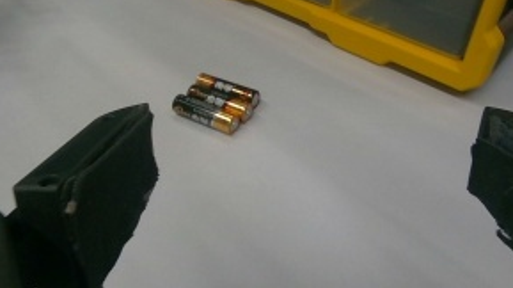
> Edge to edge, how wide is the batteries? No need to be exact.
5 cm
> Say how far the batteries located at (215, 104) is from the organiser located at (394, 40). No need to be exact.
15 cm
